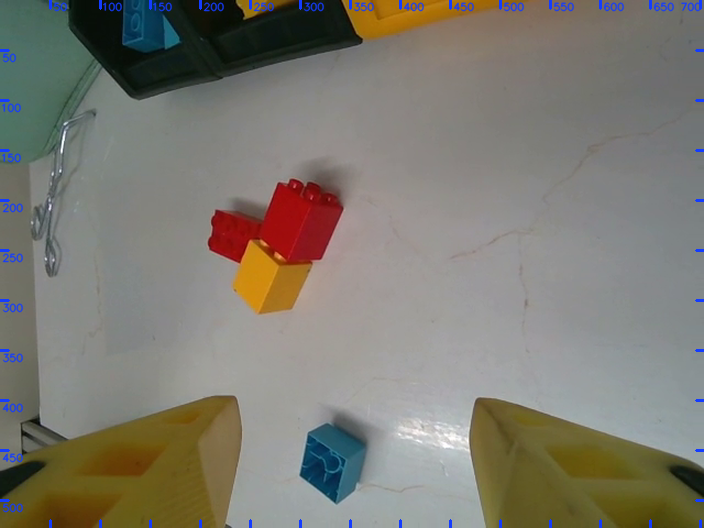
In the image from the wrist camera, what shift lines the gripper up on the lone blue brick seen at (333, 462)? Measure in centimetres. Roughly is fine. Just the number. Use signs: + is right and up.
[-1, -16]
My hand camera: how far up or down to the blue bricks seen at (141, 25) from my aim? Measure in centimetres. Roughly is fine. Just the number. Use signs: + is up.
+9
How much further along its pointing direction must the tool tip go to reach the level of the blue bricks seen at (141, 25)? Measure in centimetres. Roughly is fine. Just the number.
31
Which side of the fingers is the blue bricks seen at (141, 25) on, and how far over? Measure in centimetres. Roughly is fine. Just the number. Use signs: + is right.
-17
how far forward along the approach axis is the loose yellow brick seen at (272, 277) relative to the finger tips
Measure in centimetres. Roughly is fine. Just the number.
17
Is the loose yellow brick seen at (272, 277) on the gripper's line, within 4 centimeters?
no
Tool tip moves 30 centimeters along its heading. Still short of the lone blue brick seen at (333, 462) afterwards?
no
